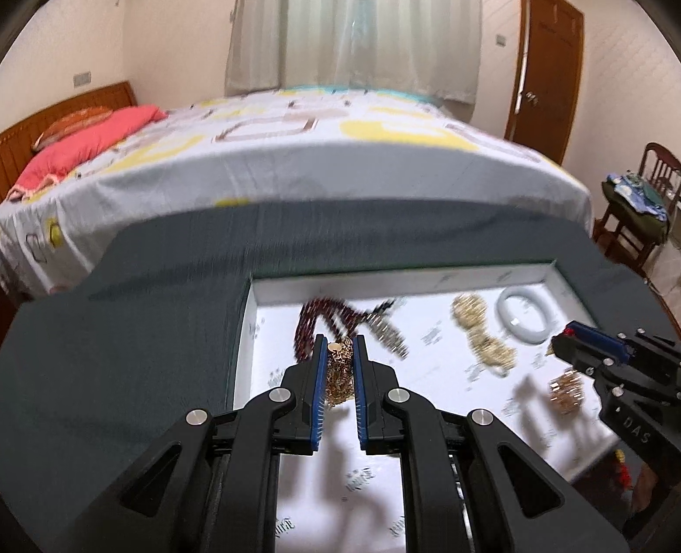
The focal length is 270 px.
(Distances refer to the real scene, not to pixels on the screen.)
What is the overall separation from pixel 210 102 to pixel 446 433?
6.116ft

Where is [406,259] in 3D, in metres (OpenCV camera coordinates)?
(0.075, -0.019, 0.301)

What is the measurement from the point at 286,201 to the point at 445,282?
0.269 m

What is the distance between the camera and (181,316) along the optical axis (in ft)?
0.708

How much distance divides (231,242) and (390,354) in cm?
23.7

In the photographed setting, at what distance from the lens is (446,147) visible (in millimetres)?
393

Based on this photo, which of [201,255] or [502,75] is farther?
[502,75]

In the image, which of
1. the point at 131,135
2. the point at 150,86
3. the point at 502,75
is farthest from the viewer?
the point at 502,75

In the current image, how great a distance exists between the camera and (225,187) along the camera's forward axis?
40.0 cm

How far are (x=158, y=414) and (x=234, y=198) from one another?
350 mm

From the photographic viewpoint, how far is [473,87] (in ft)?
4.411

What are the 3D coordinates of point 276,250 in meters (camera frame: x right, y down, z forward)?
(-0.075, -0.031, 0.307)

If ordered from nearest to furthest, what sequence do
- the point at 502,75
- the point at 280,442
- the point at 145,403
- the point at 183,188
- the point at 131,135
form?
the point at 280,442, the point at 145,403, the point at 183,188, the point at 131,135, the point at 502,75

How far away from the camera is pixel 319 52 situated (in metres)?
1.190

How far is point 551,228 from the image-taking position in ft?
1.285

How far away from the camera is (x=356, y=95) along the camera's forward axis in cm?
115.3

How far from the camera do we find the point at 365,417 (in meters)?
0.070

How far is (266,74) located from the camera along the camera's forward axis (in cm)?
128.0

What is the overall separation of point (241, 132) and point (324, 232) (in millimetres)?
357

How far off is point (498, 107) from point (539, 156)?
145.8cm

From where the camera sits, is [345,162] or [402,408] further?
[345,162]

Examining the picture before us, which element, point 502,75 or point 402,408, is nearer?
point 402,408

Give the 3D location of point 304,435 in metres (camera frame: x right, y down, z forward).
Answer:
(-0.009, 0.042, 0.062)
